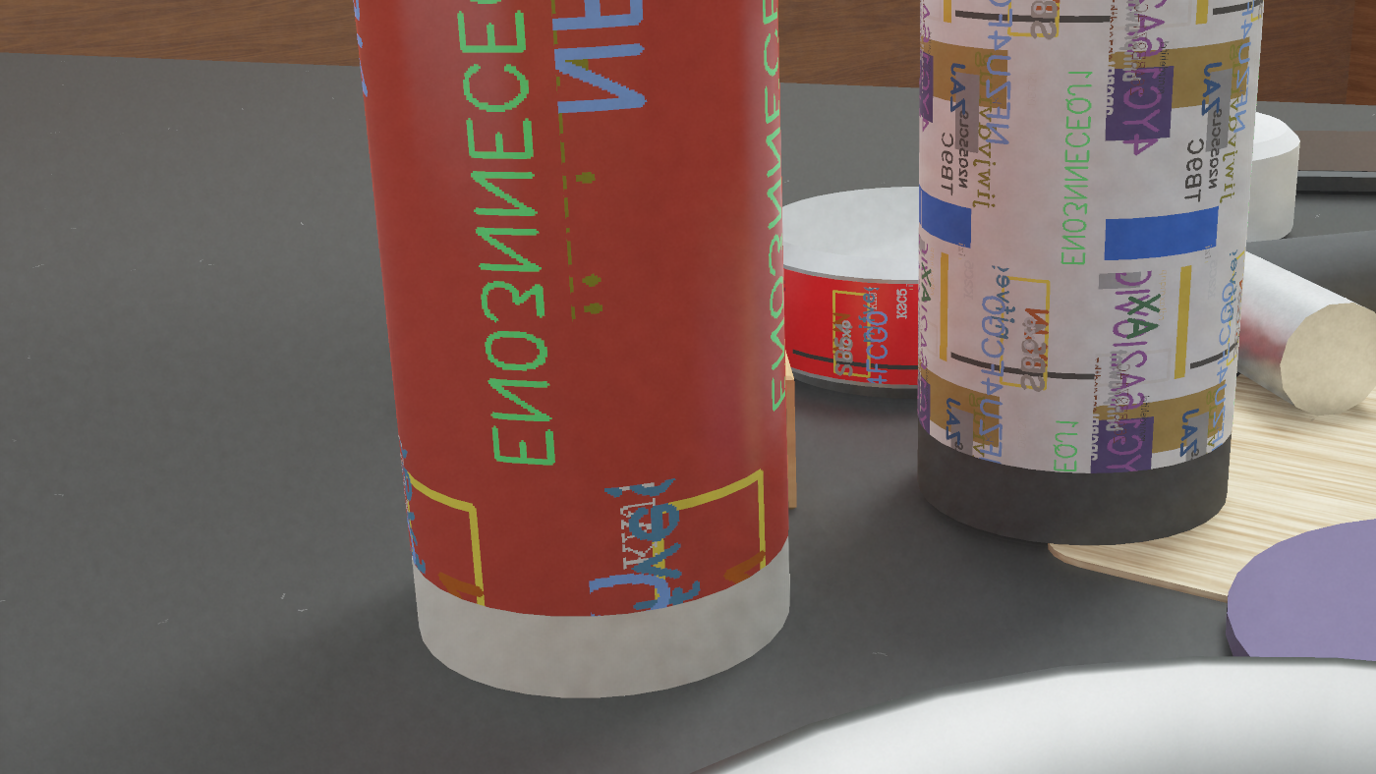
How far is the spot at pixel [189, 225] beyond the spot at pixel [1054, 485] as seen from the camera? Answer in a sentence. Answer: Taking the spot at pixel [1054, 485] as the reference, the spot at pixel [189, 225] is farther away by 291 mm.
How far is the spot at pixel [926, 458] beyond the spot at pixel [714, 410] as seen from the camera? Answer in a sentence. Answer: Taking the spot at pixel [714, 410] as the reference, the spot at pixel [926, 458] is farther away by 74 mm.
How far is the spot at pixel [952, 419] beyond the spot at pixel [491, 383] as seen from the camera? Answer in a sentence. Answer: Taking the spot at pixel [491, 383] as the reference, the spot at pixel [952, 419] is farther away by 67 mm.
How far from the camera would you say the spot at pixel [166, 638] is? Answer in a sentence. Answer: From where the picture was taken, the spot at pixel [166, 638] is about 301 mm away.
how far the spot at pixel [1054, 485] from the spot at pixel [714, 410]
Answer in a sentence. Answer: Measured in 3D, the distance from the spot at pixel [1054, 485] to the spot at pixel [714, 410] is 84 mm.
